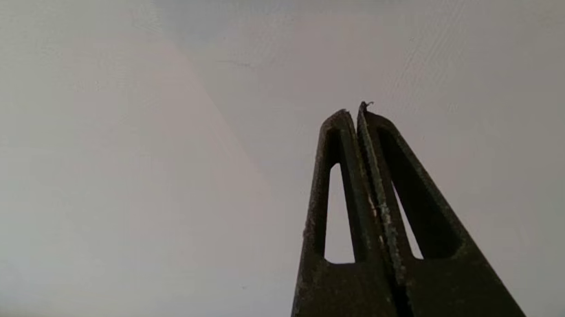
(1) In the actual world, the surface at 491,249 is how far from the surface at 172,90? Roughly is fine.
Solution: The direct distance between the surface at 491,249 and the surface at 172,90 works out to 0.27 meters.
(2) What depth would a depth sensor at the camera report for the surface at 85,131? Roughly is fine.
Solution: The scene depth at the surface at 85,131 is 0.30 meters.
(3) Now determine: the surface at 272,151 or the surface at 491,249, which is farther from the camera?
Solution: Seen from the camera, of the surface at 272,151 and the surface at 491,249 the further one is the surface at 491,249.
